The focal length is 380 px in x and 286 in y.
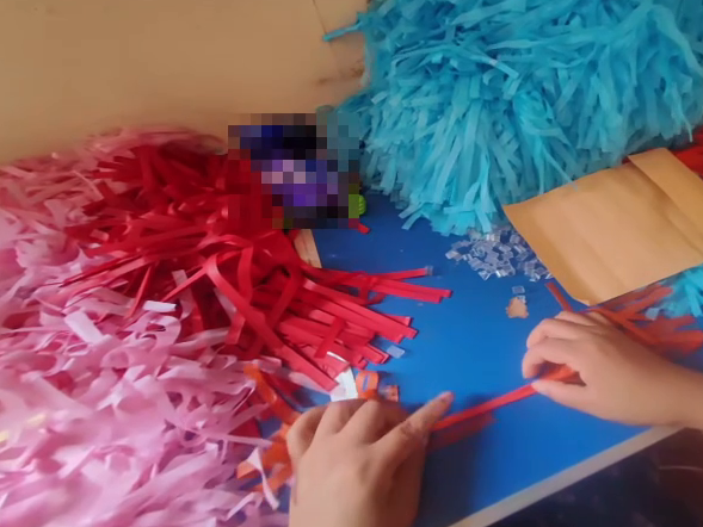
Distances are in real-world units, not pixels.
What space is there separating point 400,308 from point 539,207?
21.3 cm

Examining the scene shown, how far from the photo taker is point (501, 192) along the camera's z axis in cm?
39.3

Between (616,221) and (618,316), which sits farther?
(616,221)

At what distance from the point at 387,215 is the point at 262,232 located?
5.39 inches

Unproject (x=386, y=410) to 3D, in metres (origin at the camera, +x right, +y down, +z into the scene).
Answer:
(0.031, 0.146, 0.331)

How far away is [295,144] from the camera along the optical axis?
20.30 inches

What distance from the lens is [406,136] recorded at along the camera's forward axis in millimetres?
409

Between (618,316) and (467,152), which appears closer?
(618,316)

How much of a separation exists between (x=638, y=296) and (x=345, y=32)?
510mm

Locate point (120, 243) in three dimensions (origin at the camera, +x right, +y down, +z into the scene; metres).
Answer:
(-0.213, -0.034, 0.457)

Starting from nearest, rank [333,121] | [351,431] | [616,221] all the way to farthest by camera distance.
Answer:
1. [351,431]
2. [616,221]
3. [333,121]

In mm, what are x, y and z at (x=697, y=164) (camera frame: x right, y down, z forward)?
(411, -149, 342)

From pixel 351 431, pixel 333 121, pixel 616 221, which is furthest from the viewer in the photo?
pixel 333 121

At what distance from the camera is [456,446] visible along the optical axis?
331 millimetres

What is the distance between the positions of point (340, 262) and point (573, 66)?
0.366 metres

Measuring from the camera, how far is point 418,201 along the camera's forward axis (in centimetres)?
44.8

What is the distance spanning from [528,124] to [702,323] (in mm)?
312

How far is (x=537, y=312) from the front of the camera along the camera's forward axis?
1.177 feet

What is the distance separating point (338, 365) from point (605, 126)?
0.404 meters

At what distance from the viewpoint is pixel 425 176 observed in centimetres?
42.0

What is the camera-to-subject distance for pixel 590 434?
30.3 cm

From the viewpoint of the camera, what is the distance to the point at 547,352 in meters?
0.298
